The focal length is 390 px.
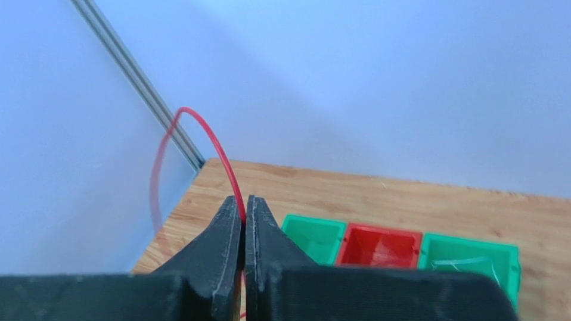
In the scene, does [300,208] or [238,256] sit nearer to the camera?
[238,256]

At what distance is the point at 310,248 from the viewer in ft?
2.469

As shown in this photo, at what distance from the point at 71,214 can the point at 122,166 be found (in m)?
0.163

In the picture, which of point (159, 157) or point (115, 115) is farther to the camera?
point (159, 157)

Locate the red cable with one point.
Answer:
(222, 154)

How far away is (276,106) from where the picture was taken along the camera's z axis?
78.8 centimetres

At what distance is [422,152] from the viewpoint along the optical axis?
715 mm

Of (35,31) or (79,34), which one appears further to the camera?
(79,34)

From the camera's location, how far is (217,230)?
0.104m

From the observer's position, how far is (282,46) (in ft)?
2.155

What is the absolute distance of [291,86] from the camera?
72.3cm

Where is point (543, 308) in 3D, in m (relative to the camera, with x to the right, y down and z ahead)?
(0.351, 0.203, 0.566)

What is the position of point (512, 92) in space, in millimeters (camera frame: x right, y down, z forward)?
(306, -93, 555)

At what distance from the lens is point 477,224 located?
0.681m

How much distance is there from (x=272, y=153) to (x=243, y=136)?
0.261 feet

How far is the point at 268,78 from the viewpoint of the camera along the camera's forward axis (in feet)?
2.406

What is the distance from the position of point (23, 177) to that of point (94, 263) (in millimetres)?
264

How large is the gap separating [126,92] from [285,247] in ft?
2.972
